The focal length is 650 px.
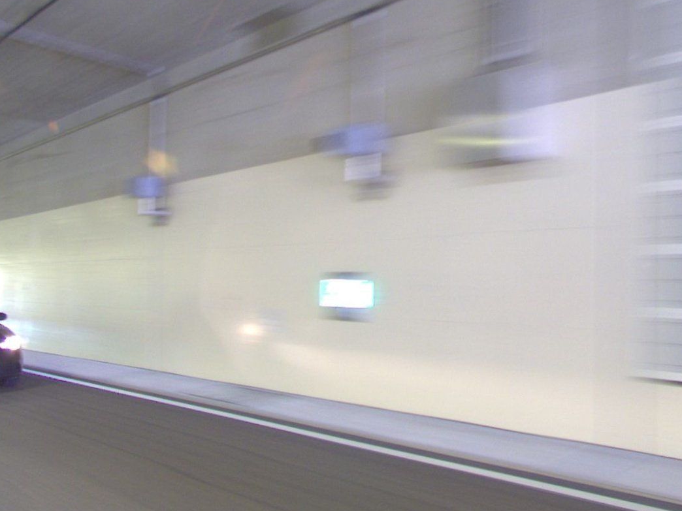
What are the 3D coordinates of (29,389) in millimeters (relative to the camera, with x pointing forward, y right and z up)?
(9439, -4251, -1796)

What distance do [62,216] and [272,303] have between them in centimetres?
738

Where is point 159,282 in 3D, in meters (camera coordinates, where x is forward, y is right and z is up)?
(11.18, -2.97, -0.44)

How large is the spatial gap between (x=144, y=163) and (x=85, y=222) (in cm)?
253

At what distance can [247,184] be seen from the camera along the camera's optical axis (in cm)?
936

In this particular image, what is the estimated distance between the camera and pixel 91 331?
1313cm

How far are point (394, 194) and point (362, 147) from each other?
2.02 feet

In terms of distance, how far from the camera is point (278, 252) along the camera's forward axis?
8.80 meters

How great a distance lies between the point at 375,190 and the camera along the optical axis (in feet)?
24.5

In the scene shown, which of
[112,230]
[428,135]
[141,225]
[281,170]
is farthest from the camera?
[112,230]

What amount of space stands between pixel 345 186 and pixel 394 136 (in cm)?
92

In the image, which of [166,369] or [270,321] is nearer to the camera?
[270,321]

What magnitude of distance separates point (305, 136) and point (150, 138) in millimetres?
4098

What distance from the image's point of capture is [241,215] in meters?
9.44

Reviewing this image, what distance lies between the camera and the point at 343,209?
788 cm

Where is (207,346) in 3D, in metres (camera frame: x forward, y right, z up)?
(10.07, -1.99, -1.34)

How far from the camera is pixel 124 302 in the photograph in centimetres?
1211

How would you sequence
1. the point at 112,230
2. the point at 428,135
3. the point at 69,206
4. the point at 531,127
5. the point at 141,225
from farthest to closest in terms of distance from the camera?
the point at 69,206, the point at 112,230, the point at 141,225, the point at 428,135, the point at 531,127

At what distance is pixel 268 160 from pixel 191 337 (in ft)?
10.3

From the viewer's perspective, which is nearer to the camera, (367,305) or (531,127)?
(531,127)

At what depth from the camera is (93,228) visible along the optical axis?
1316 centimetres

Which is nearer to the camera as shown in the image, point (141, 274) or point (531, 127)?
point (531, 127)

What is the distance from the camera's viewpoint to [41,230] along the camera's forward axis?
15.2 meters
